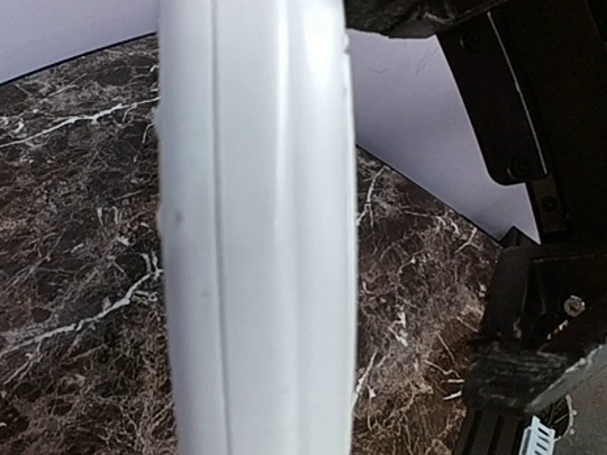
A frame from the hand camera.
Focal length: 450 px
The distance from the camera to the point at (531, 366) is 7.2 cm.
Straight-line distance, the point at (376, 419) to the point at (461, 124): 47.7 cm.
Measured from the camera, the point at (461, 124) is 66.7 cm away.
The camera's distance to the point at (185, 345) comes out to 4.3 cm.
